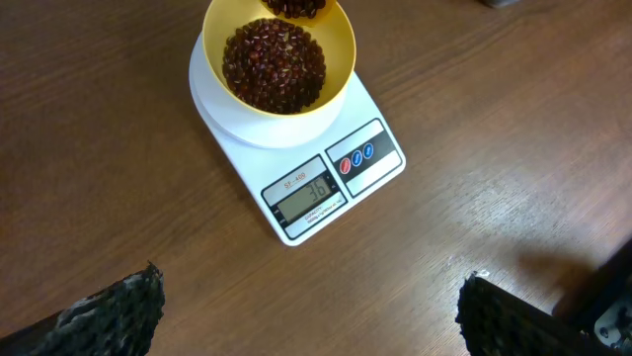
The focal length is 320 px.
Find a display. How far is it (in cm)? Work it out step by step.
Position in the image: (314, 192)
Edge pixels: (282, 213), (326, 184)
Size in the image = √((326 − 282)² + (213 − 184)²) = 53 px
Actual size ≈ 5.1 cm
Depth = focal length × actual size ÷ size in the image = 320 × 5.1 ÷ 53 = 30.8 cm
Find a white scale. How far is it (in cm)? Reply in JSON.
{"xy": [312, 162], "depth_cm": 30.8}
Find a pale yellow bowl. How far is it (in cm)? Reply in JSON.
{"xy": [339, 33], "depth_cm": 27.5}
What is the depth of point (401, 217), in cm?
34.5
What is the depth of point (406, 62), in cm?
36.8
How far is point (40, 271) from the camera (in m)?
0.27
